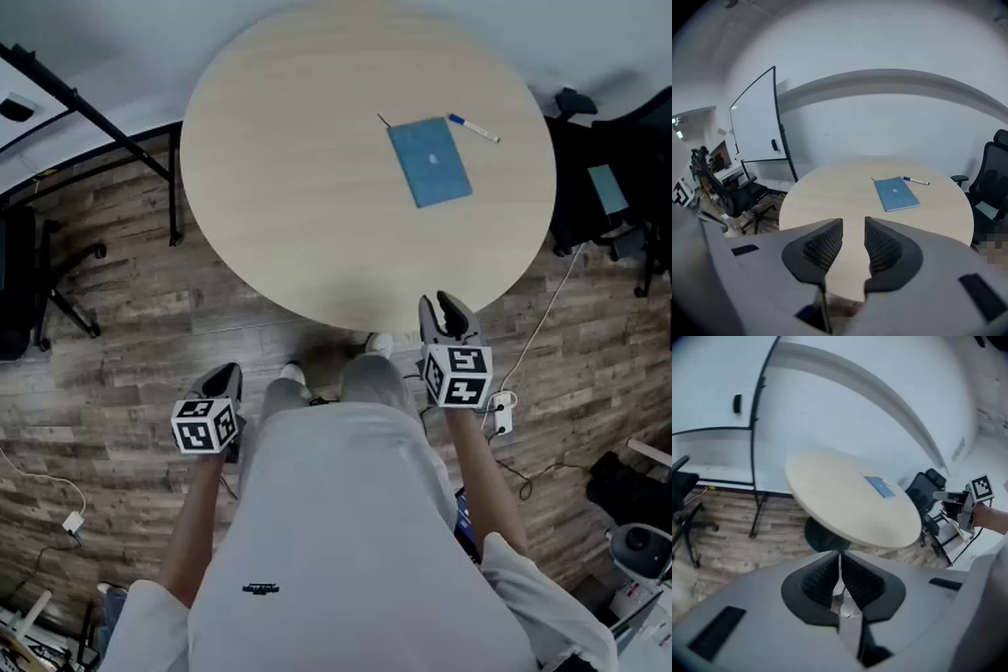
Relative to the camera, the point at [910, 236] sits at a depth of 5.5cm.
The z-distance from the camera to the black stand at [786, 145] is 93.2cm.
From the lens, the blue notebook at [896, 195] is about 43.3cm away.
